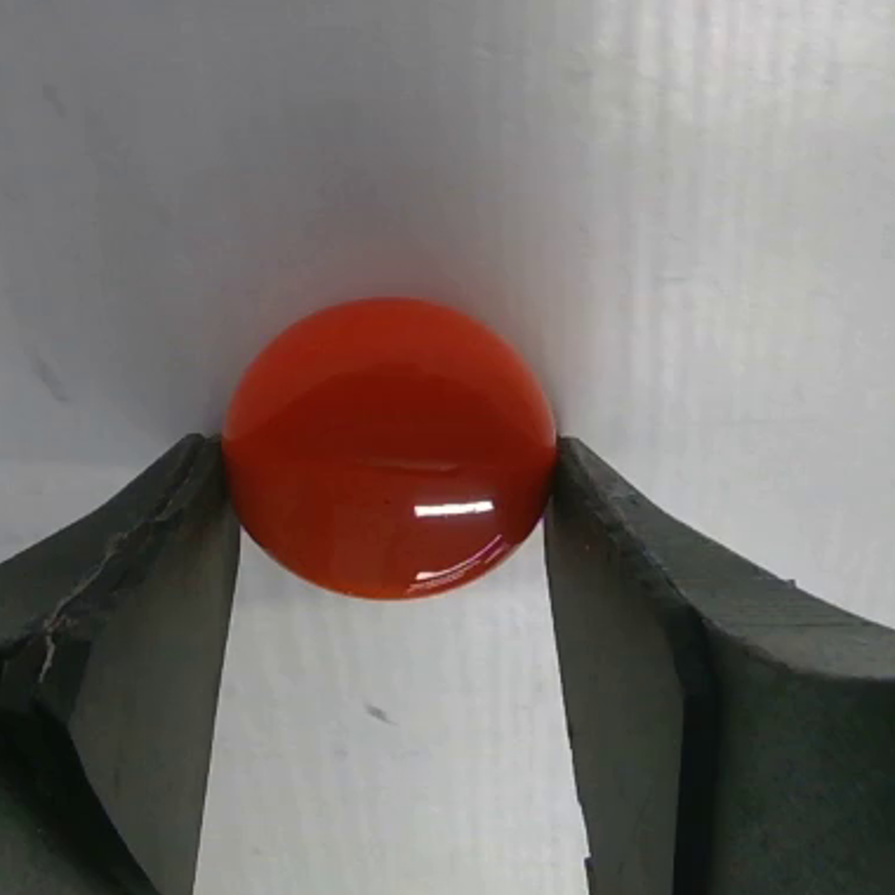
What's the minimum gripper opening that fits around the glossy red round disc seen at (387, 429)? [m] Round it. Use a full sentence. The glossy red round disc seen at (387, 429) is roughly 0.05 m across.
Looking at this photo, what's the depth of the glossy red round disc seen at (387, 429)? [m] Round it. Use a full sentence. Seen from the camera, the glossy red round disc seen at (387, 429) lies at a depth of 0.12 m.
